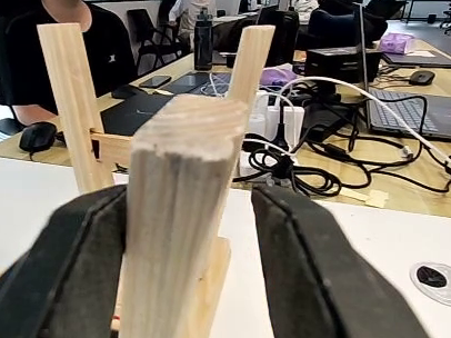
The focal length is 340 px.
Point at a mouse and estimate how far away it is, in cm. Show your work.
Position in the image: (39, 136)
Edges: (22, 134), (53, 140)
Size in the image = √((53 - 22)² + (140 - 134)²) = 32 px
Actual size ≈ 6.0 cm
Depth = focal length · actual size / size in the image = 340 · 6.0 / 32 = 63.8 cm
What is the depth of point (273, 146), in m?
0.515
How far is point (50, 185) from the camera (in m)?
0.514
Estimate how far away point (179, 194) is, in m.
0.085
